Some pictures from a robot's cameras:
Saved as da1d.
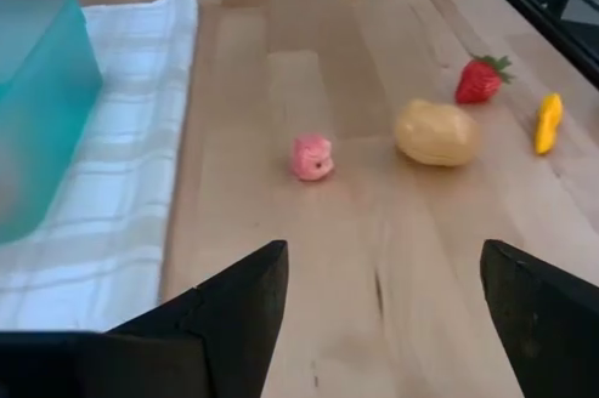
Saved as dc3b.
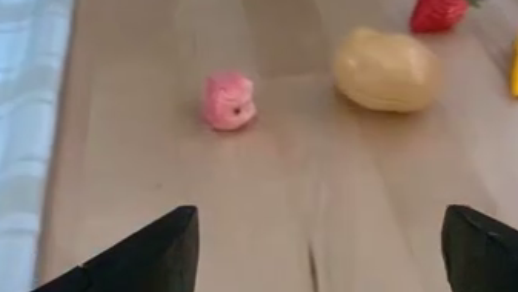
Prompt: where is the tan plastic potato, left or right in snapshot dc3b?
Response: Right.

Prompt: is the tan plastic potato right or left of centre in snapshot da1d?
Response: Right.

